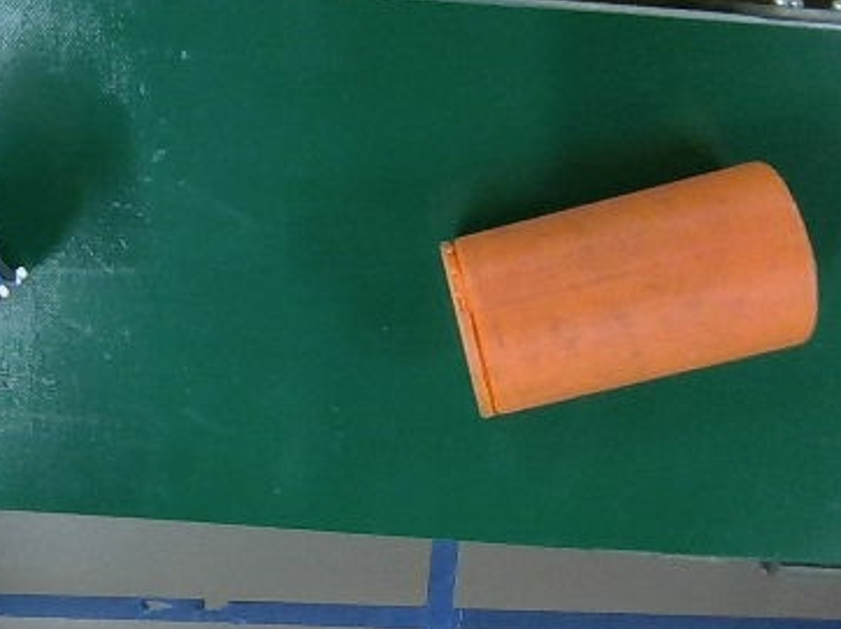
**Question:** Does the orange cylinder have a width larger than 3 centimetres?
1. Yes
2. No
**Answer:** 1

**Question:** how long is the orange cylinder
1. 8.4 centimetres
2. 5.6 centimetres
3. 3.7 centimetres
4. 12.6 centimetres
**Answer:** 1

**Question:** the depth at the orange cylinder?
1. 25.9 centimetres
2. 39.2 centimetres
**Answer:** 1

